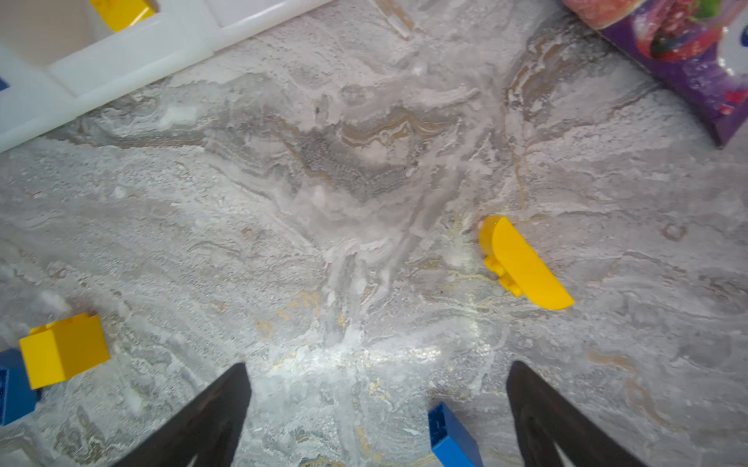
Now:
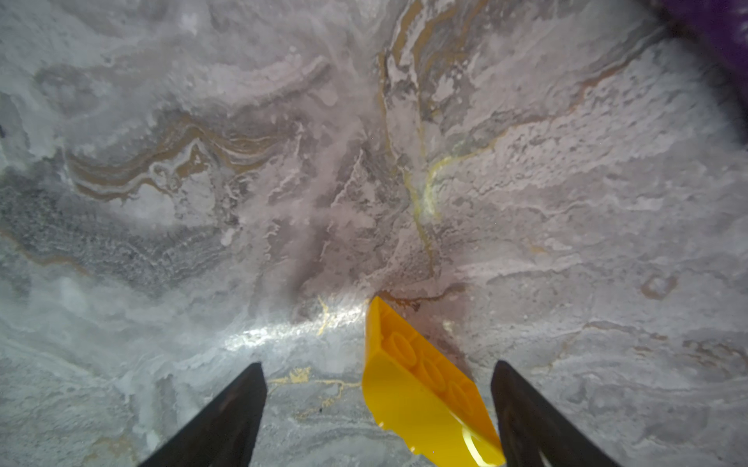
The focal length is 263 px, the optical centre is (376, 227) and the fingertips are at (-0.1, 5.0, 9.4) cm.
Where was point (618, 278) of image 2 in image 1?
[644, 223]
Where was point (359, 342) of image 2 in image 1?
[473, 246]
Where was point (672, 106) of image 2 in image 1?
[668, 122]
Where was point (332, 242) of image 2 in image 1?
[466, 180]
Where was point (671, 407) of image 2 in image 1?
[698, 331]
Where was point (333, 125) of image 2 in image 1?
[476, 119]
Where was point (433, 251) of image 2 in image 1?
[524, 192]
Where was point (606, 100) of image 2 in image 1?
[627, 117]
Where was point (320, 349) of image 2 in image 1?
[448, 247]
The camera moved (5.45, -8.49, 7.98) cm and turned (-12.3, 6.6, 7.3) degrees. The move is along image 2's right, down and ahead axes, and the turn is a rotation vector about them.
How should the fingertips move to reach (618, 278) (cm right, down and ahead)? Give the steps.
Same point in image 1: (644, 223)
Lens distortion: small
Corrected for the turn = (644, 223) rotated by (12.3, -6.6, -7.3) degrees = (591, 138)
Disparity in y = 138 − 278 = -140 px
Pixels from centre = 138 − 227 = -89 px
Depth = (focal length × move down − pixels from centre × move ahead) ÷ disparity = (263 × (-8.49) − (-89) × 7.98) ÷ (-140) = (-2232.87 − (-710.22)) ÷ (-140) = -1522.65 ÷ (-140) = 10.9 cm
Right of the camera = (x − centre x) × depth ÷ focal length = (618 − 376) × 10.9 ÷ 263 = 10.0 cm
Down from the camera = (y − centre y) × depth ÷ focal length = (278 − 227) × 10.9 ÷ 263 = 2.1 cm
Offset = (right, down, depth) − fingertips = (10.0, 2.1, 10.9) − (-0.1, 5.0, 9.4) = (10.1, -2.9, 1.5) cm
Between the fingers? no
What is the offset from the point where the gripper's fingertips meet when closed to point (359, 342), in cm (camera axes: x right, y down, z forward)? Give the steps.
Same point in image 1: (473, 246)
Lens distortion: small
Corrected for the turn = (473, 246) rotated by (12.3, -6.6, -7.3) degrees = (439, 179)
Disparity in y = 179 − 342 = -163 px
Pixels from centre = 179 − 227 = -48 px
Depth = (focal length × move down − pixels from centre × move ahead) ÷ disparity = (263 × (-8.49) − (-48) × 7.98) ÷ (-163) = (-2232.87 − (-383.04)) ÷ (-163) = -1849.83 ÷ (-163) = 11.3 cm
Right of the camera ≈ -0.7 cm
Down from the camera ≈ 4.6 cm
Offset = (right, down, depth) − fingertips = (-0.7, 4.6, 11.3) − (-0.1, 5.0, 9.4) = (-0.6, -0.4, 1.9) cm
Between the fingers? no
